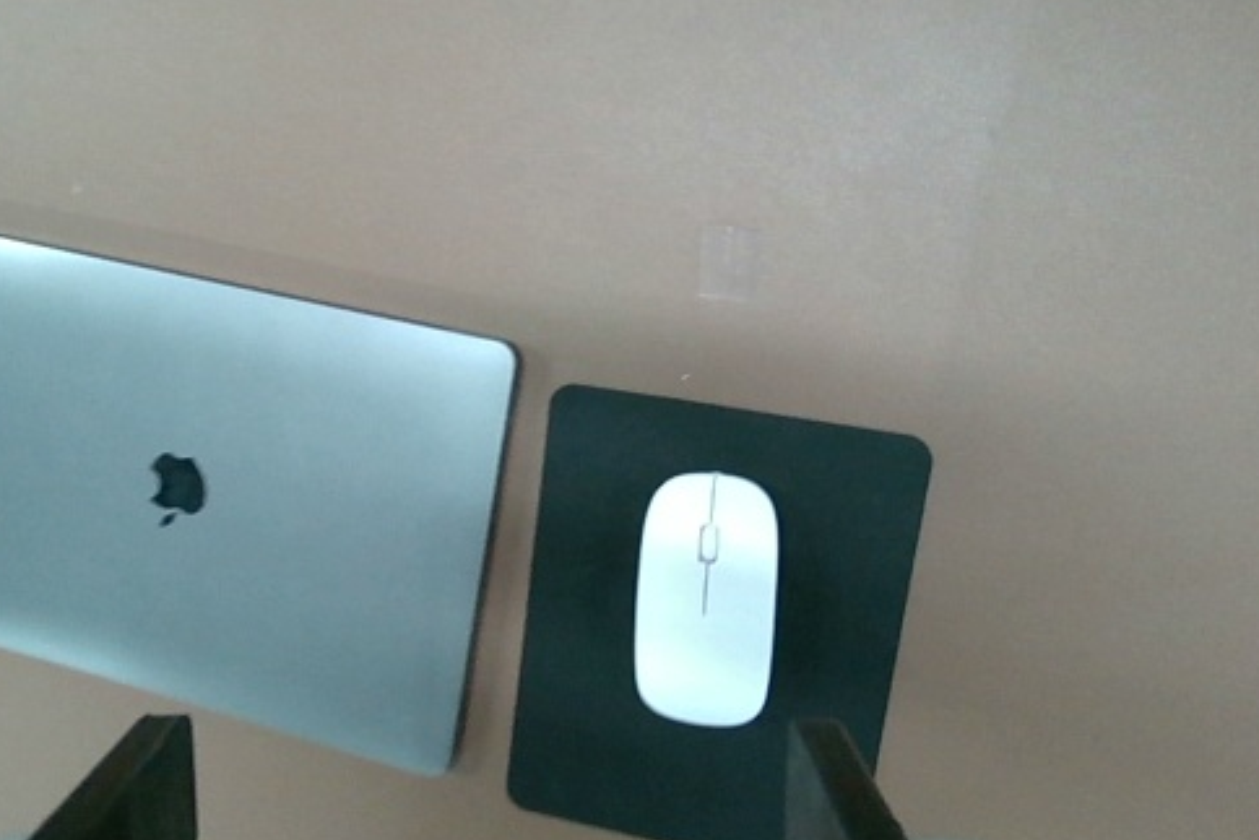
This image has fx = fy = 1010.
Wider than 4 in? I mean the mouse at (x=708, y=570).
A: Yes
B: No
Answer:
B
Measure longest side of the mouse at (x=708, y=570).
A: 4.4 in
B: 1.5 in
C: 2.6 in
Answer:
A
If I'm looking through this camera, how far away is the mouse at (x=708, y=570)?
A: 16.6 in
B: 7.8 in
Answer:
A
